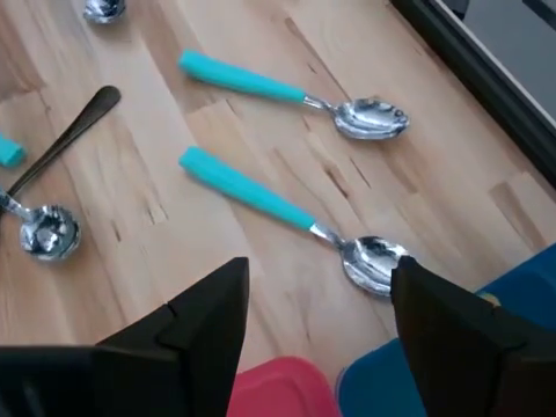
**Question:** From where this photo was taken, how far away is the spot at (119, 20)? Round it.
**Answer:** About 35 centimeters.

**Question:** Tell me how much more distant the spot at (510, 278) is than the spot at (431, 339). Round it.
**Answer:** About 17 centimeters.

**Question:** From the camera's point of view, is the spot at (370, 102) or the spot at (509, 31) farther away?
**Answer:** The spot at (509, 31).

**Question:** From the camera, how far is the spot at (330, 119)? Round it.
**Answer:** About 31 centimeters.

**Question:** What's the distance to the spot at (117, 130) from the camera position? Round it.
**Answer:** About 30 centimeters.

